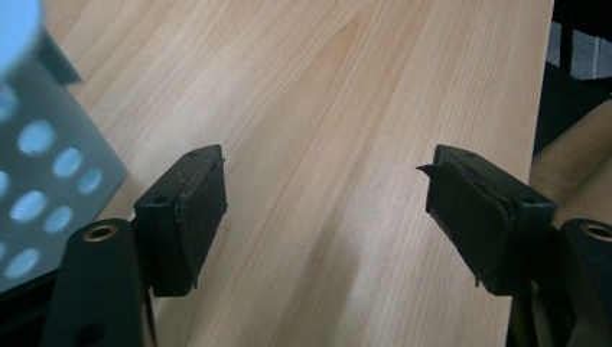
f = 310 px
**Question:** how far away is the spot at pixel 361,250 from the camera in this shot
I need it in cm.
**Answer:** 13.5

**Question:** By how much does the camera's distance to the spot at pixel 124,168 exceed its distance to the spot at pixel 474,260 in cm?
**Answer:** 4.6

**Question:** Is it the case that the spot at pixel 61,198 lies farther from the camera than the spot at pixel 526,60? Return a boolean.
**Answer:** False

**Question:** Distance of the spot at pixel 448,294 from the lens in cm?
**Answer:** 13.3

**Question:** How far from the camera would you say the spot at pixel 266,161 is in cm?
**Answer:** 14.4

